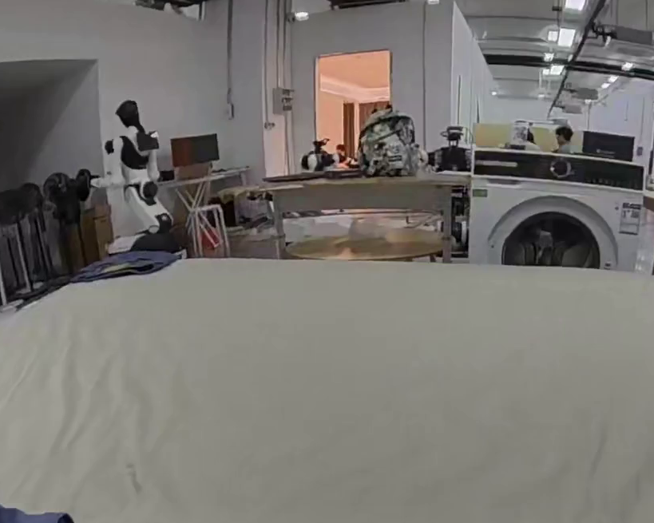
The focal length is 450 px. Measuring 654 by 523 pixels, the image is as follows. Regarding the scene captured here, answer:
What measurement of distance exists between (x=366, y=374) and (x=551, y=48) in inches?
342.53

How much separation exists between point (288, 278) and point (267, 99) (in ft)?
19.14

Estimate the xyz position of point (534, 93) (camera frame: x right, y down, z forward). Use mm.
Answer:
(3422, -3231, 7406)

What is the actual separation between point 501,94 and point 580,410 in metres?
8.45

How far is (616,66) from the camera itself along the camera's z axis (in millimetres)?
6569

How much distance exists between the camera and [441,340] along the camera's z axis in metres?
0.62

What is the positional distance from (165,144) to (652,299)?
586.1cm

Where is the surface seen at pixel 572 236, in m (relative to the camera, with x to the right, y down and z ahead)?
(0.818, -0.122, 1.406)

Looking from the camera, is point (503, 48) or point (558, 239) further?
point (503, 48)

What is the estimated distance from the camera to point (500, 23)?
295.79 inches

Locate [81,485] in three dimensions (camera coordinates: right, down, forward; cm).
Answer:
(-26.2, 19.7, 38.7)

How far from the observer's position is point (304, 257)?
1.92m

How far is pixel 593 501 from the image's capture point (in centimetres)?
27.8

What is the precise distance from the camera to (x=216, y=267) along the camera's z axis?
1208mm

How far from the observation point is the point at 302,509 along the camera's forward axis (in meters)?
0.33

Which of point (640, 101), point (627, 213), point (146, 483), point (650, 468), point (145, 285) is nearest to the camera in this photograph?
point (650, 468)

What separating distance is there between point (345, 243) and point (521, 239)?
0.85 metres

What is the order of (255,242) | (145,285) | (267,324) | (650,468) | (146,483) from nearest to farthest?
(650,468), (146,483), (267,324), (145,285), (255,242)

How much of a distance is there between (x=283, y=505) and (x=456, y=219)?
1612 mm

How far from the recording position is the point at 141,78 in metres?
5.24

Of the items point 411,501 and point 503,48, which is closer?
point 411,501

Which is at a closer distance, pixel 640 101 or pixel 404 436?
pixel 404 436

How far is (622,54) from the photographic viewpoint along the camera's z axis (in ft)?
21.51
